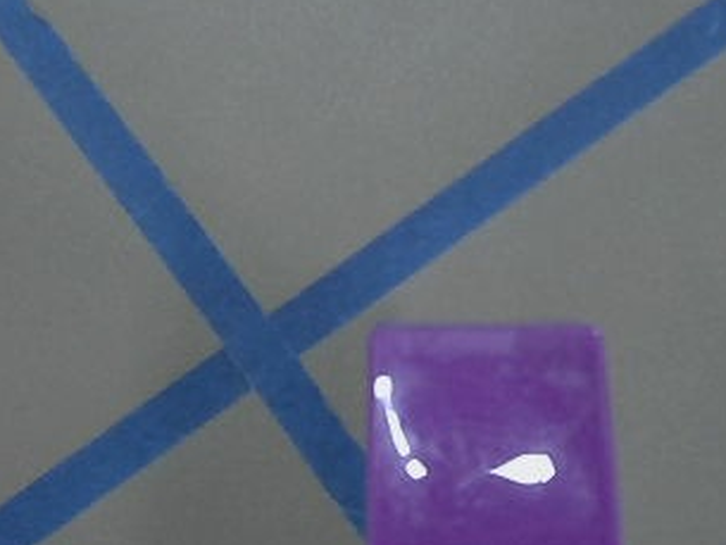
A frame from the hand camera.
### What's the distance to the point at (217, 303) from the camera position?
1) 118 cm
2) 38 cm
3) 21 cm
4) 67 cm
3

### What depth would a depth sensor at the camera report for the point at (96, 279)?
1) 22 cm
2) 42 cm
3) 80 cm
1

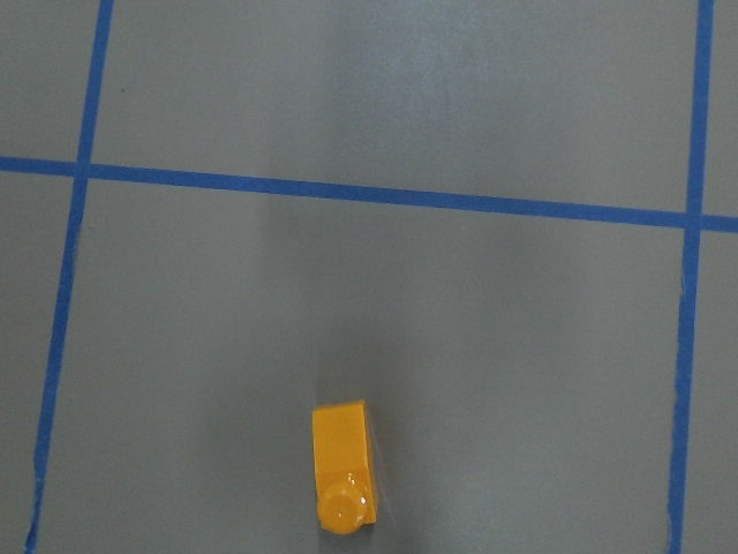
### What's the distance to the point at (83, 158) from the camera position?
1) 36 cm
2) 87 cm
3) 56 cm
1

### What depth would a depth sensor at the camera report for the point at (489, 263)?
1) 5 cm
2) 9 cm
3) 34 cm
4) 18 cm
3

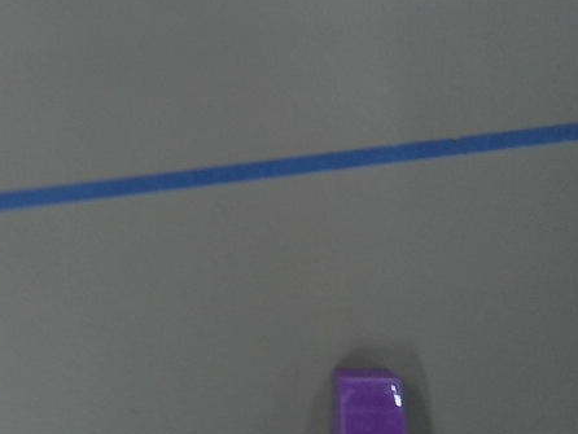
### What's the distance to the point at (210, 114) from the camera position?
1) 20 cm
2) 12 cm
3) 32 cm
3

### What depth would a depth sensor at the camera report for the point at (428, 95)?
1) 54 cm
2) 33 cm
2

